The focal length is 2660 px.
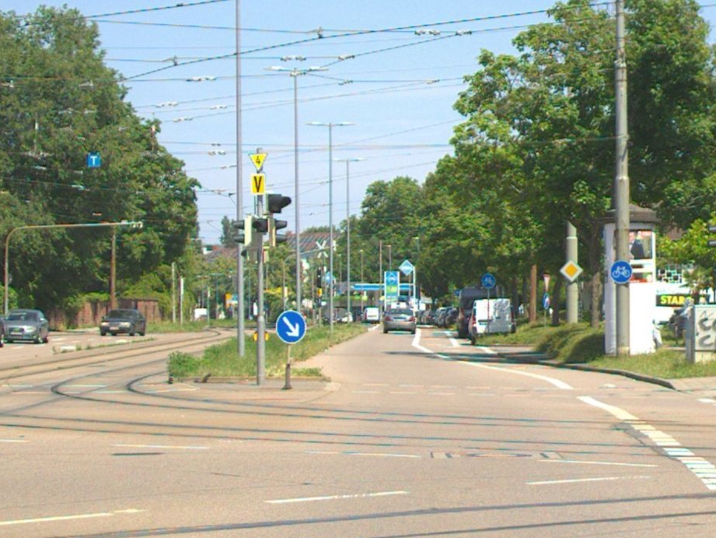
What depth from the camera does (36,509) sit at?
19767mm

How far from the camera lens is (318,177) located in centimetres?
5097

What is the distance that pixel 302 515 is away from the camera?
19373 mm

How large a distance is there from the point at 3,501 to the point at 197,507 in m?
1.74

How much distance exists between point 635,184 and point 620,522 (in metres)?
57.9

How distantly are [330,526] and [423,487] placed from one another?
3158 millimetres

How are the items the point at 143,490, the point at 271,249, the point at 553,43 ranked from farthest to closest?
the point at 553,43, the point at 271,249, the point at 143,490

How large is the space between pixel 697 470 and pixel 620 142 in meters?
52.8

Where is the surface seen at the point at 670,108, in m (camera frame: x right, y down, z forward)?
(8.91, -4.52, 75.71)

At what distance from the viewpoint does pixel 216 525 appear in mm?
18549

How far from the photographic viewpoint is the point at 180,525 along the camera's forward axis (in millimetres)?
18507

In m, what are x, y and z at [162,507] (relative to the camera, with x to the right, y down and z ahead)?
(-1.45, 1.75, 19.74)

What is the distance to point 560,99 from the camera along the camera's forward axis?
7680 centimetres

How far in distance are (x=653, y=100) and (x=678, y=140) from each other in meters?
1.62

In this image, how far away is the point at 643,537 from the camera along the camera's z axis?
17.3 m

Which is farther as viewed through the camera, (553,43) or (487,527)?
(553,43)

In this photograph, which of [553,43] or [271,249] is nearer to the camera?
[271,249]

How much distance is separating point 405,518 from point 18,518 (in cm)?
276

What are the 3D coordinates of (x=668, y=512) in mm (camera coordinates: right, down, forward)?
(2296, 1784, 19568)

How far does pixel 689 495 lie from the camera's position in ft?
69.9

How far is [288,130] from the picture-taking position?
5135 centimetres

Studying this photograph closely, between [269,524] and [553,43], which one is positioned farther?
[553,43]

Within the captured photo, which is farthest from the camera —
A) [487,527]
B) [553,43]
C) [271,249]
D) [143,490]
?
[553,43]
